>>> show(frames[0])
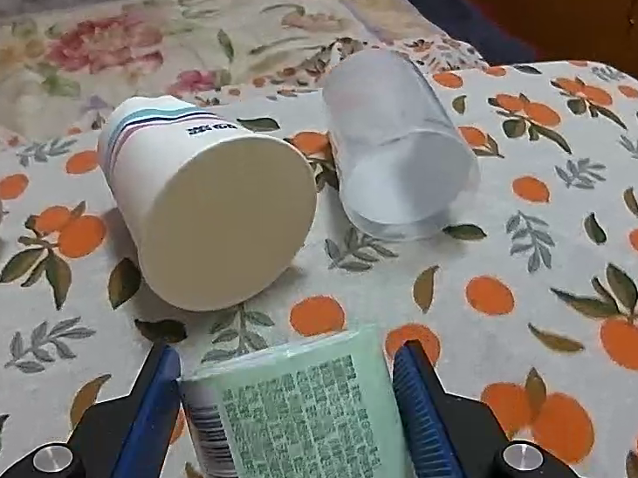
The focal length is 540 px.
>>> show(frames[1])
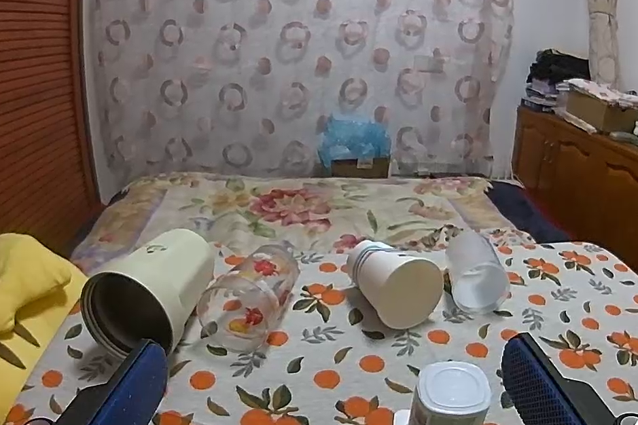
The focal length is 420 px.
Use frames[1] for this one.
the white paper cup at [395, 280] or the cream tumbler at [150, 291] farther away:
white paper cup
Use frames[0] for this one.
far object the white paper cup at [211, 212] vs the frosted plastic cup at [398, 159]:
frosted plastic cup
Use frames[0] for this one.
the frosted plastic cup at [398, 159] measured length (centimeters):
9.2
